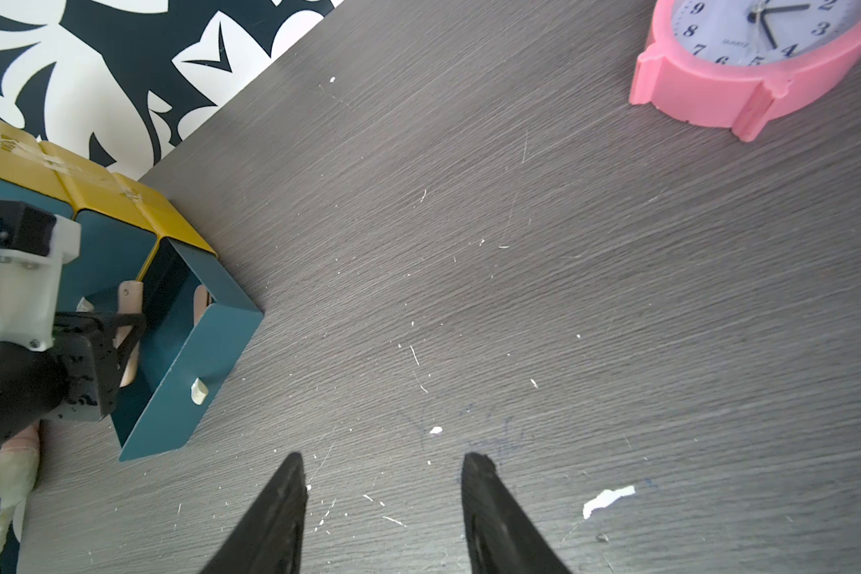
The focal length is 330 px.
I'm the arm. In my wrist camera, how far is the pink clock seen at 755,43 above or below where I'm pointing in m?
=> 0.114 up
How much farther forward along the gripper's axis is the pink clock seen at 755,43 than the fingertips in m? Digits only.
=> 0.161
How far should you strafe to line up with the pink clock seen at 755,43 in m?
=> 0.201 right
